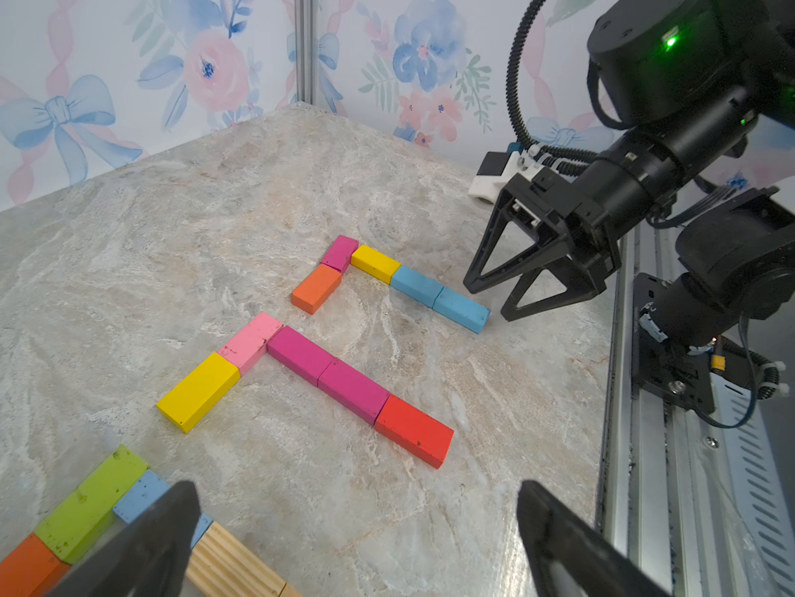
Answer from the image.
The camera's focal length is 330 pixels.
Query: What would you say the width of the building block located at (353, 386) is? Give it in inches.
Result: 1.2 inches
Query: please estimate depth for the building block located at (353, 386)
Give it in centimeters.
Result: 29.4 centimeters
